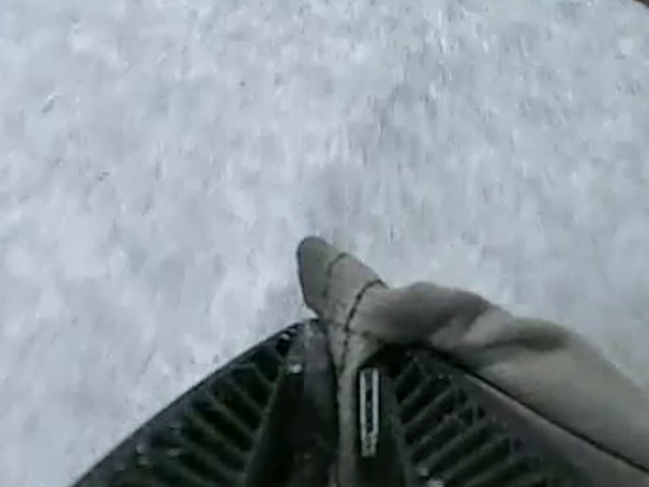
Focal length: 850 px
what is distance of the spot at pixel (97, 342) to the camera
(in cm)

about 32.7 cm

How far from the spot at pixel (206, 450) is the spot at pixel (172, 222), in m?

about 0.251 m

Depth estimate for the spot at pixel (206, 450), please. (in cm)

about 10.4 cm

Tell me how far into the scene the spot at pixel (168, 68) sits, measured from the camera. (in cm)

about 37.3 cm

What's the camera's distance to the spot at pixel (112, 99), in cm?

about 36.6 cm

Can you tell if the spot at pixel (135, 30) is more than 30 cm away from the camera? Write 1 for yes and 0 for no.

1

